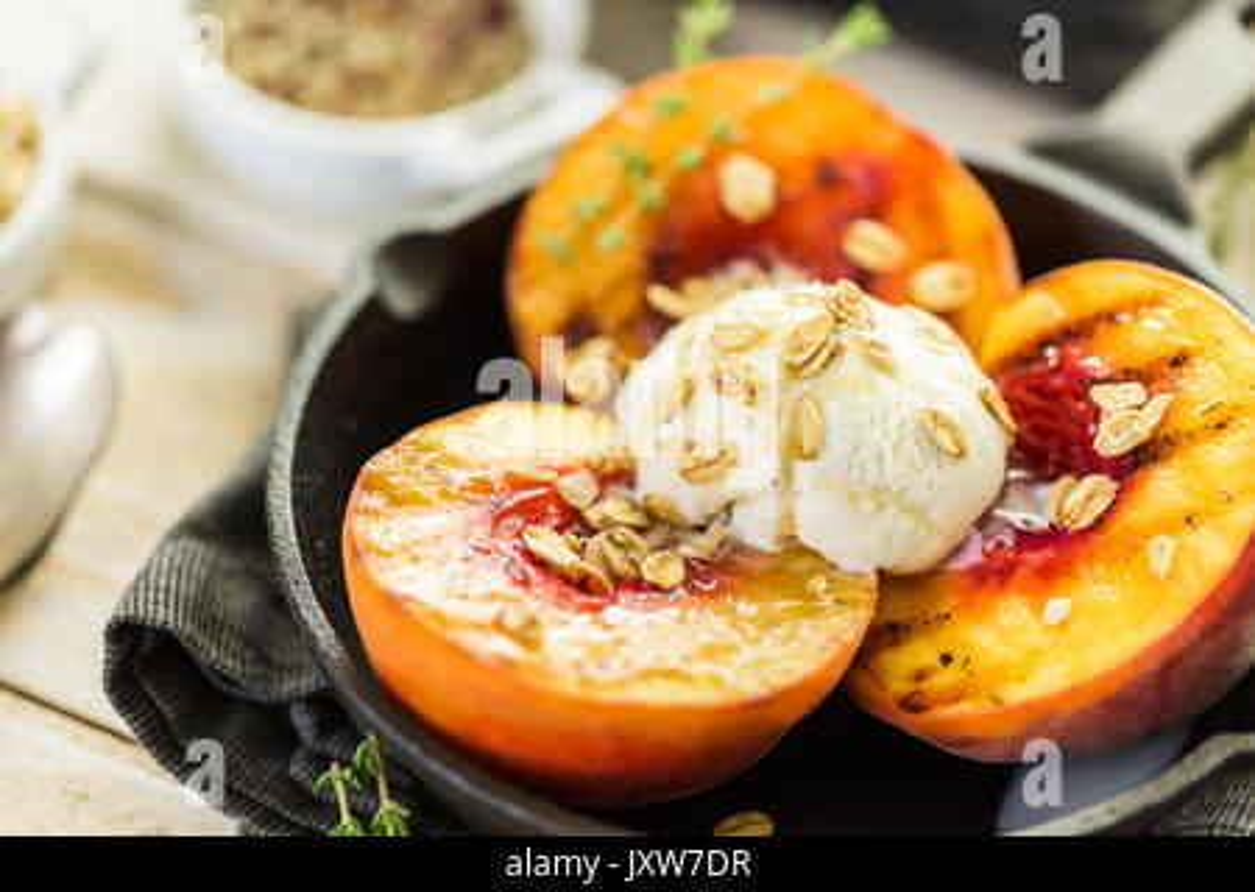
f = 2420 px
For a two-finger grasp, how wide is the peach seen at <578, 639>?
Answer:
6.4 centimeters.
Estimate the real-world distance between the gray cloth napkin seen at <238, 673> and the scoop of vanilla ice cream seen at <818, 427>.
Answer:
9.7 centimeters.
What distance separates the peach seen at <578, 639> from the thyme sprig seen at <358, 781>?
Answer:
5.6 centimeters.
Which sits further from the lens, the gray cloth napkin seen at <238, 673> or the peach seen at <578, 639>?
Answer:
The gray cloth napkin.
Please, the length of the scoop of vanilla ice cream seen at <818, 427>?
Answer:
5.3 centimeters.
